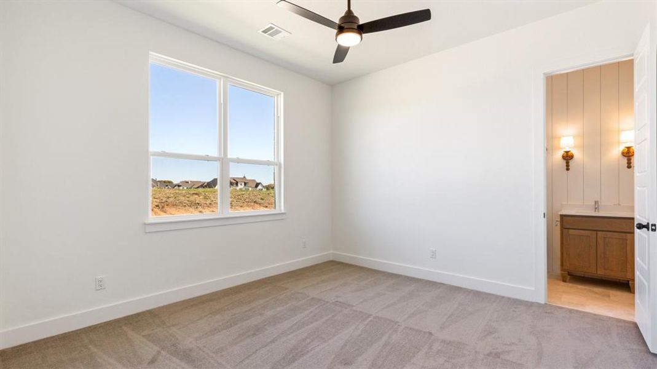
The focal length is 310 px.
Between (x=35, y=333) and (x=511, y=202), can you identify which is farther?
(x=511, y=202)

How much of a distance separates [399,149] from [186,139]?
2721 mm

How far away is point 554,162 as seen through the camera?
4.39 metres

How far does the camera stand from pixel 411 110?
13.9ft

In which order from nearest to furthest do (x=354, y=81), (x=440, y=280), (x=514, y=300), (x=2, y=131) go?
(x=2, y=131) < (x=514, y=300) < (x=440, y=280) < (x=354, y=81)

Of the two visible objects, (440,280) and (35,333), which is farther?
(440,280)

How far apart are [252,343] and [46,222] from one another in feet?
6.35

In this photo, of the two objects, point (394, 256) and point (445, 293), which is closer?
point (445, 293)

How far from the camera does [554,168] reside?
4.40m

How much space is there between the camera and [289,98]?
4.57m

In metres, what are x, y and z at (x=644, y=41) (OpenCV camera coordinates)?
(2.40, -1.08, 2.38)

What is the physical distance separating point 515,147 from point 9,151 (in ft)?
14.9

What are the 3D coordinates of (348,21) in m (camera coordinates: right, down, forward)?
(0.15, -1.23, 2.36)

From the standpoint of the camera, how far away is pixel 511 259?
339 centimetres

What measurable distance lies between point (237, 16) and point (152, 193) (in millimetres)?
1990

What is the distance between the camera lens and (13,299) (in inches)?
93.6

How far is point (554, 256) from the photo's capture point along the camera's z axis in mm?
4379

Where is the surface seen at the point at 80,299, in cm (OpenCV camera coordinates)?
(-213, 98, 269)

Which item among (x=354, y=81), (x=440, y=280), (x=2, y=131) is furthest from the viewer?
(x=354, y=81)

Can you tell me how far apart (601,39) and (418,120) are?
74.9 inches

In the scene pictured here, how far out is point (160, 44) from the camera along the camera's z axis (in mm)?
3219

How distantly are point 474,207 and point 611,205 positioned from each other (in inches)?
74.0

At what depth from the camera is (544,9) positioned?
118 inches
